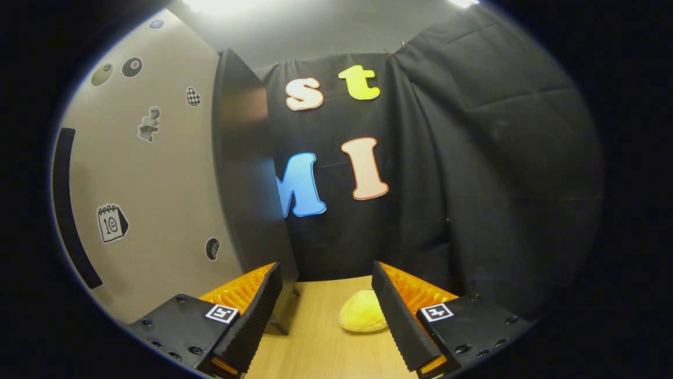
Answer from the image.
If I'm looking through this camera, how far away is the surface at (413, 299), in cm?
around 8.3cm
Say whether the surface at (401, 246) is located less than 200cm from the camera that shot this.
yep
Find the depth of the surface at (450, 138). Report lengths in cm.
around 56.8cm
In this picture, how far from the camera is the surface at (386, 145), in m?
around 0.739m
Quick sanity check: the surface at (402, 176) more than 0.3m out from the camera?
yep
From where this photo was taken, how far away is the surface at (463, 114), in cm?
around 48.8cm
